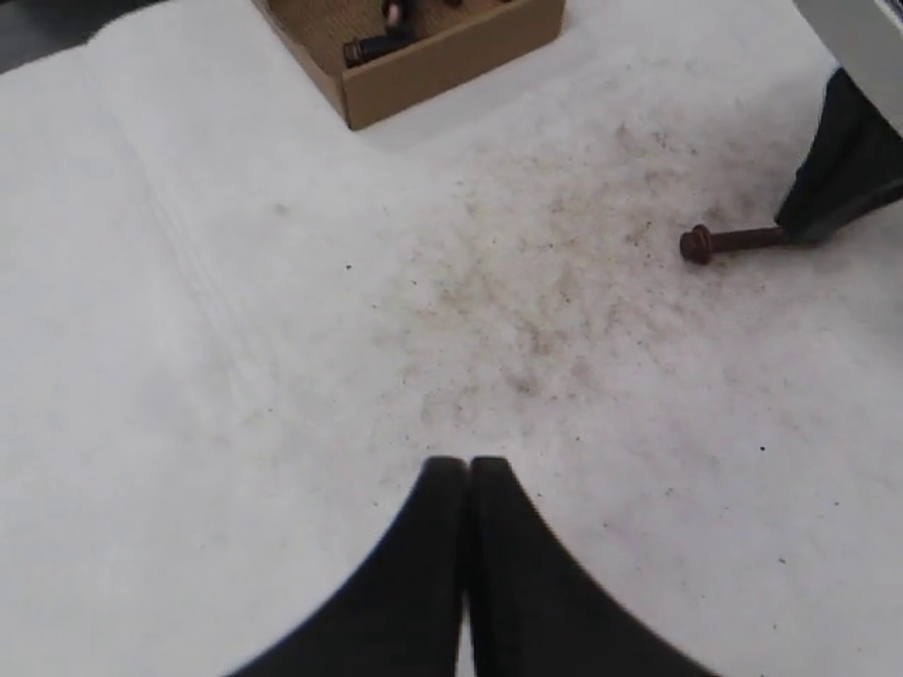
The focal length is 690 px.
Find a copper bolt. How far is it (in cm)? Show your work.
Position in the image: (700, 243)
Opposite edges: (680, 244), (782, 244)
Apparent span = 782 - 680 = 102 px
Actual span ≈ 5.3 cm
Depth = focal length · actual span / apparent span = 690 · 5.3 / 102 = 35.9 cm
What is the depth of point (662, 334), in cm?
33.5
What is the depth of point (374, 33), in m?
0.448
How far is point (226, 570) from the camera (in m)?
0.284
